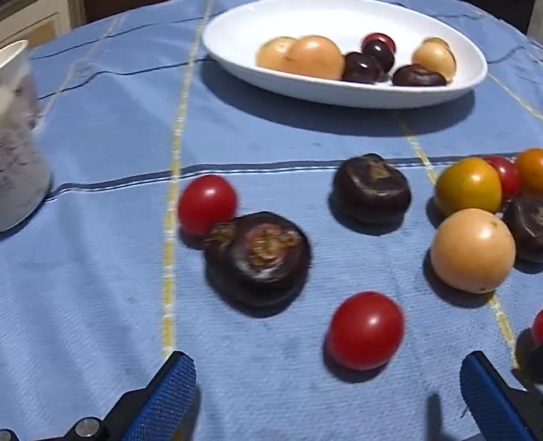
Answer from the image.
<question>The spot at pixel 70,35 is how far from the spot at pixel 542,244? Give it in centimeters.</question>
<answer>~67.6cm</answer>
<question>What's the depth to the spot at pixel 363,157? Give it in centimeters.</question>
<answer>~17.8cm</answer>
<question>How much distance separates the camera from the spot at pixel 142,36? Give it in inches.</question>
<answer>~15.3in</answer>
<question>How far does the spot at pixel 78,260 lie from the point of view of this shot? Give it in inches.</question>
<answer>~6.8in</answer>
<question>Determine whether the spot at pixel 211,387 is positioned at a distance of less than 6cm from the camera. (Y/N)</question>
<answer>N</answer>
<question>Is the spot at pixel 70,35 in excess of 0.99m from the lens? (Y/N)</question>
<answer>N</answer>
